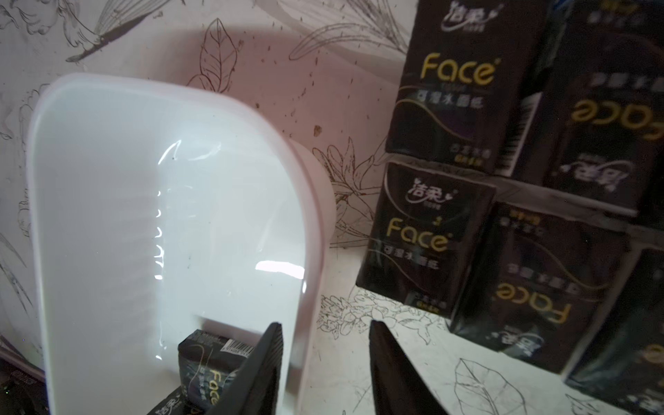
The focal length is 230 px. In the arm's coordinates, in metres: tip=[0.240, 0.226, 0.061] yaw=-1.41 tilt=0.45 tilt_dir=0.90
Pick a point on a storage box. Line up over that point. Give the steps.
Storage box: pixel (107, 161)
Going straight down, the gripper lands at: (354, 278)
Error right in the picture: about -0.154 m
Error up in the picture: about 0.067 m
Picture right, in the arm's axes = (cos(yaw), sin(yaw)) = (cos(-1.41), sin(-1.41)) = (0.160, -0.987)
Picture up, in the arm's axes = (-sin(yaw), cos(yaw)) = (0.987, 0.160)
Move = error right * picture right + error up * picture up = -0.154 * (0.160, -0.987) + 0.067 * (0.987, 0.160) = (0.041, 0.163) m
Target = tip + move = (0.240, 0.226) + (0.041, 0.163) = (0.281, 0.389) m
Distance to move = sqrt(0.041^2 + 0.163^2) = 0.168 m
Lined up before the move (within 0.02 m)? 0.168 >= 0.02, so no
